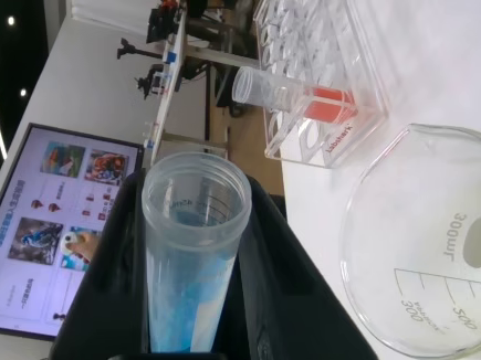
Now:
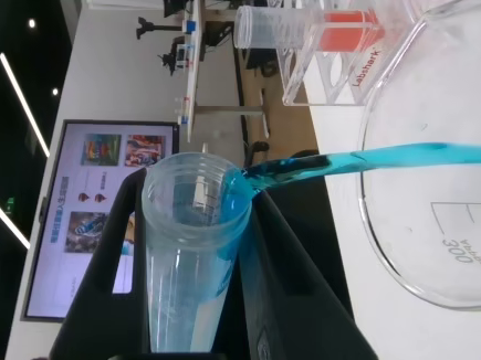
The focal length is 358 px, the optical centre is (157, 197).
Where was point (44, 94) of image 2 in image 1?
[12, 94]
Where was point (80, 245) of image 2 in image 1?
[23, 254]
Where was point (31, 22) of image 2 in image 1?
[10, 20]
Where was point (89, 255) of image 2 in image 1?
[34, 264]
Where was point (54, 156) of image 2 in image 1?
[13, 157]
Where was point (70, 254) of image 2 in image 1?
[13, 261]
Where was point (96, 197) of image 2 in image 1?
[50, 206]
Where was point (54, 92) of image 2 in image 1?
[22, 93]
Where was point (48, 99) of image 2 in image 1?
[15, 100]
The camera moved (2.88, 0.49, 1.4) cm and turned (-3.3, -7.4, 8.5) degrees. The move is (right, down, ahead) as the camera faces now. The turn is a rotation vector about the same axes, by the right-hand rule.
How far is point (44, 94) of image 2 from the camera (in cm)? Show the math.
Same point in image 1: (12, 94)
Lens distortion: small
Without the rotation = (12, 94) rotated by (3.3, 7.4, -8.5) degrees = (47, 95)
Disparity in x = 47 - 44 = 3 px, too small to triangulate
Depth: about 582.2 cm
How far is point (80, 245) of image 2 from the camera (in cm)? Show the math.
Same point in image 1: (23, 254)
Lens distortion: small
Without the rotation = (23, 254) rotated by (3.3, 7.4, -8.5) degrees = (82, 246)
Disparity in x = 82 - 80 = 2 px, too small to triangulate
Depth: about 291.9 cm
